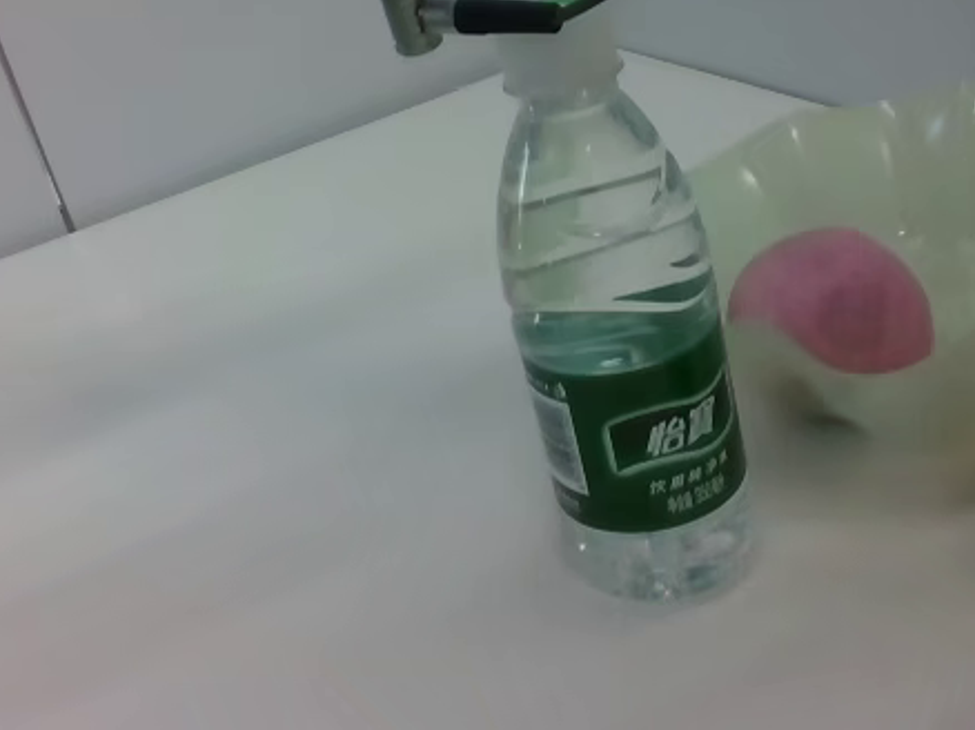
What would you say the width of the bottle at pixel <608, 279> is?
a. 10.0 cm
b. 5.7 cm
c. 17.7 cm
b.
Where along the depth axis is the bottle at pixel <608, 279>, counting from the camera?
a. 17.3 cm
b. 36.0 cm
b.
